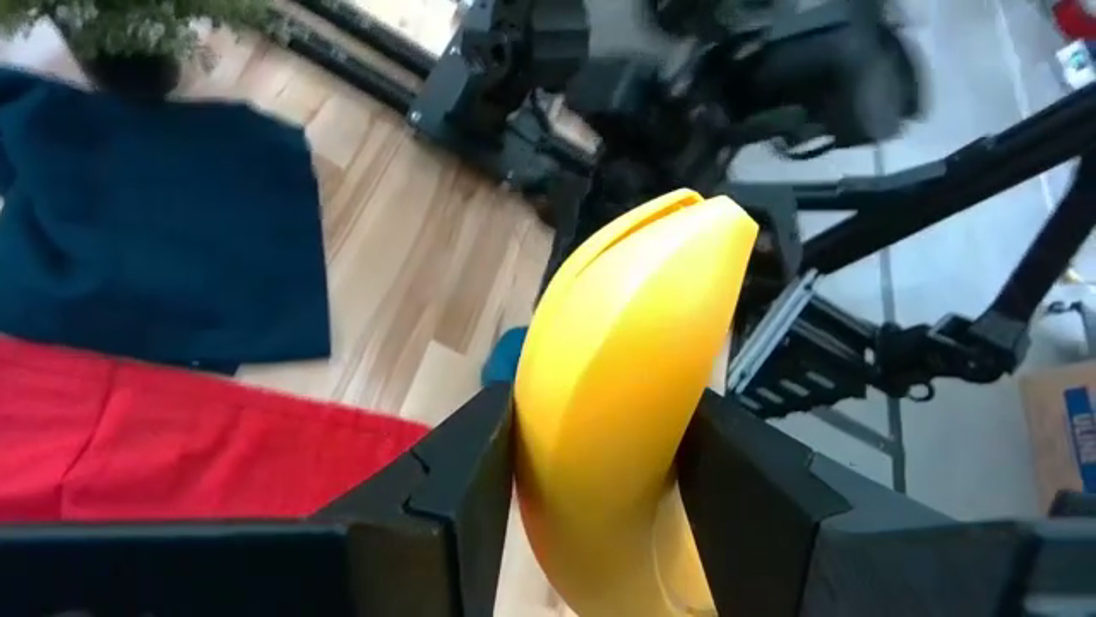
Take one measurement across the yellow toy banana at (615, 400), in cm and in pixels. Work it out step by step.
Physical size ≈ 2.9 cm
Edges: (516, 389), (693, 410)
Apparent size = sqrt((693 - 516)^2 + (410 - 389)^2) = 178 px
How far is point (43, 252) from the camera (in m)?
0.349
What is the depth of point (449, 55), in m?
0.565
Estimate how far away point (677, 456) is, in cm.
10.0
